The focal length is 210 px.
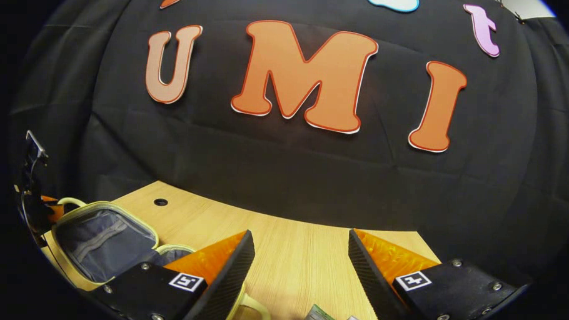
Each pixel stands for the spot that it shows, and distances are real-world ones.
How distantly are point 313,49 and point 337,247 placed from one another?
0.68m

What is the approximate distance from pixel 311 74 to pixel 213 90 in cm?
31.4

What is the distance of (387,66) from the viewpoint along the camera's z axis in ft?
1.50

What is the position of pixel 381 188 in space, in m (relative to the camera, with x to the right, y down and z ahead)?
(0.311, 0.110, 0.598)

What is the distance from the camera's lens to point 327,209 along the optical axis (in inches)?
26.12

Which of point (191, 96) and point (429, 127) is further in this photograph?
point (191, 96)

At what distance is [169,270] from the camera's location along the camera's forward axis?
7.8 cm

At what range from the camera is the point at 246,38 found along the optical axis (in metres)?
0.50

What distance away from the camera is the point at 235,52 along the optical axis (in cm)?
52.4

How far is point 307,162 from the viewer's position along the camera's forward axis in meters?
0.61

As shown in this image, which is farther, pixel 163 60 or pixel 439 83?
pixel 163 60

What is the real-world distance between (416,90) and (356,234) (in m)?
0.54

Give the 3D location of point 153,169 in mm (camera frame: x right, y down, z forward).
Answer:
(-601, 59, 788)

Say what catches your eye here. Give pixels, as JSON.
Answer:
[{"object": "open suitcase", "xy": [103, 239]}]

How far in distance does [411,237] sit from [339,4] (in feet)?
3.17

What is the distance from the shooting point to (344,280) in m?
0.43

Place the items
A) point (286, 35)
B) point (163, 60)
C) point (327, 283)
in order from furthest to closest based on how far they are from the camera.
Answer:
point (163, 60) → point (286, 35) → point (327, 283)

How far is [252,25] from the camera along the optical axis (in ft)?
1.57
